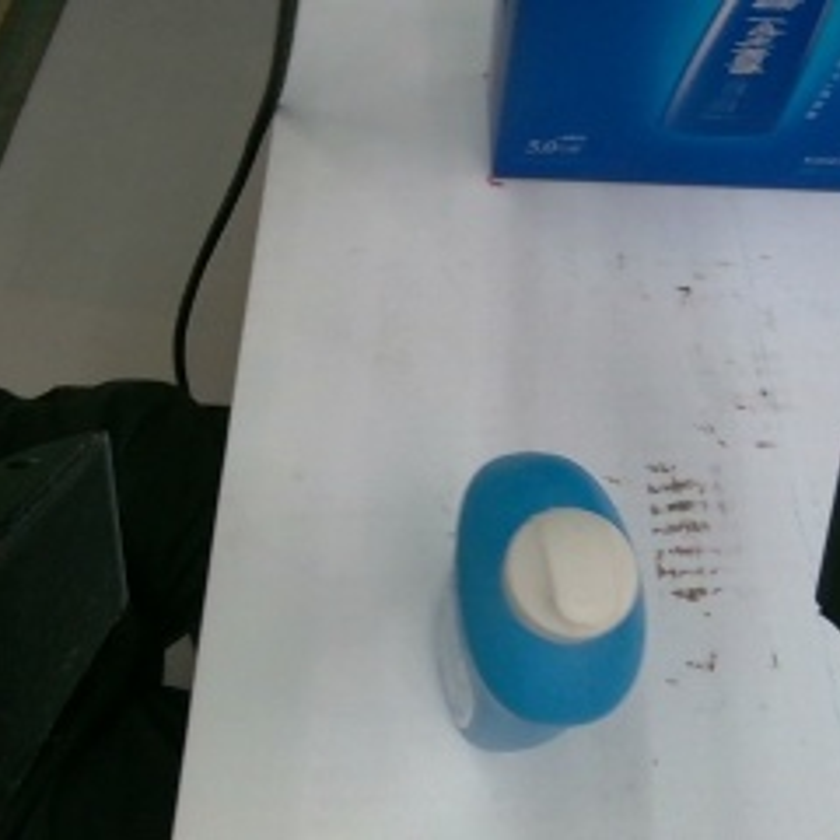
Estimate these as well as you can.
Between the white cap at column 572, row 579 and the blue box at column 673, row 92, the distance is 339 millimeters.
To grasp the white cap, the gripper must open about 32 millimeters.
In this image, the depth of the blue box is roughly 415 millimeters.
